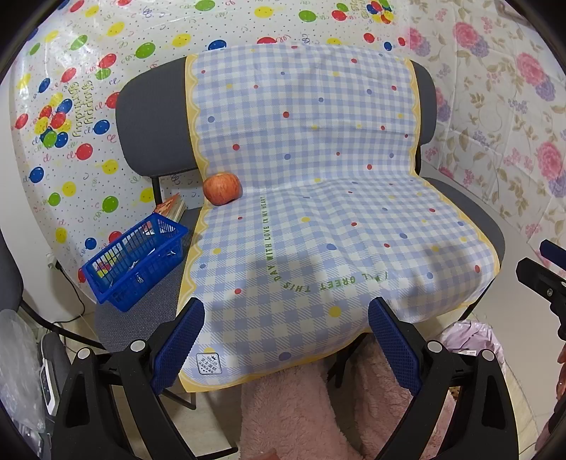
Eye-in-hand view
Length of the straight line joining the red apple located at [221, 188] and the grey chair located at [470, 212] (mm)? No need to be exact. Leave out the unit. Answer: 568
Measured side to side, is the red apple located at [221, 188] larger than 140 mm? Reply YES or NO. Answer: NO
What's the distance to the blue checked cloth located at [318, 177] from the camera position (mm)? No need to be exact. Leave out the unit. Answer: 514
